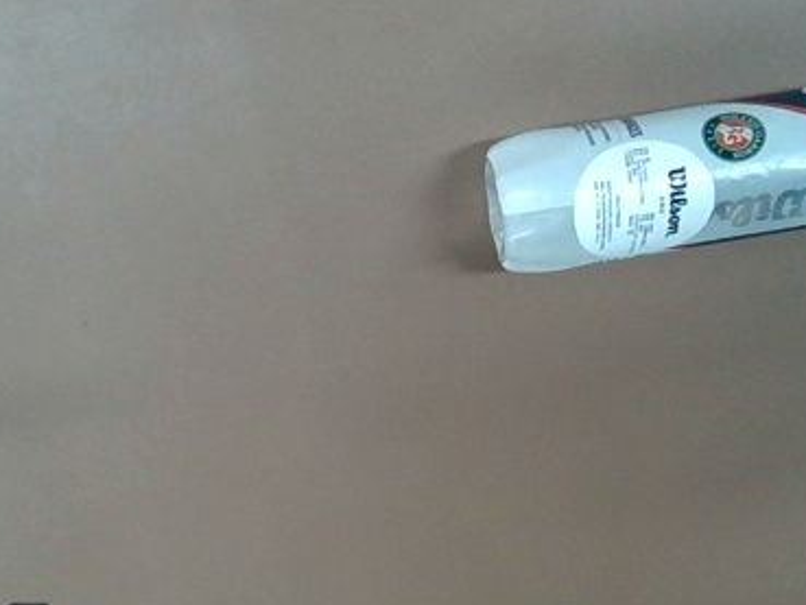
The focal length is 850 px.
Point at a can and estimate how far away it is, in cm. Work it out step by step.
Pixel: (608, 188)
Opposite edges: (700, 106), (723, 238)
Size in pixels = √((723 - 700)² + (238 - 106)²) = 134 px
Real size ≈ 6.7 cm
Depth = focal length × real size / size in pixels = 850 × 6.7 / 134 = 42.5 cm
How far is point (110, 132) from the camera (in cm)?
48.3
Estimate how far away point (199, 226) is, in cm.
50.0
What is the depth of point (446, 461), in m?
0.55
